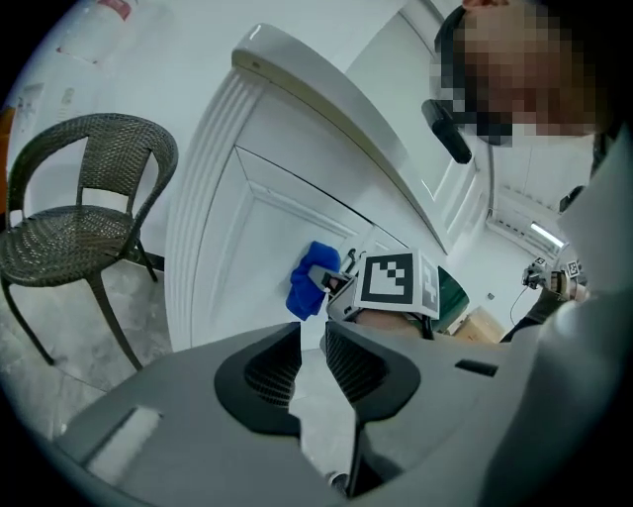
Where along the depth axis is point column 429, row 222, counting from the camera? Its depth is about 37.1 centimetres.
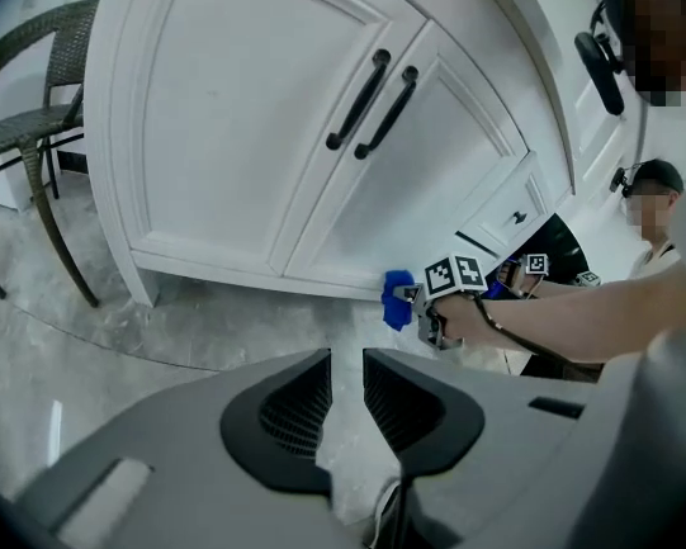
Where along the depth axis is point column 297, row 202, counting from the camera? Its depth is about 25.6 centimetres.
